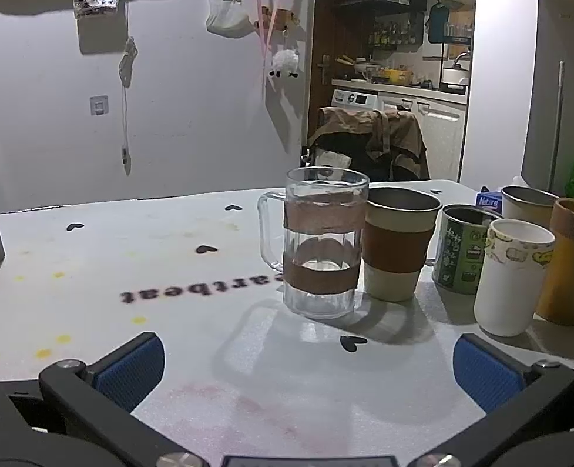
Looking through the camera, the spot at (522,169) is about 177.7 centimeters away.
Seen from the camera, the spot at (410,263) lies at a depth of 42.0 centimeters.
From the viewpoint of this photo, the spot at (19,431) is 6.2 centimeters away.
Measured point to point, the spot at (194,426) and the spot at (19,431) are 23.2 centimeters apart.
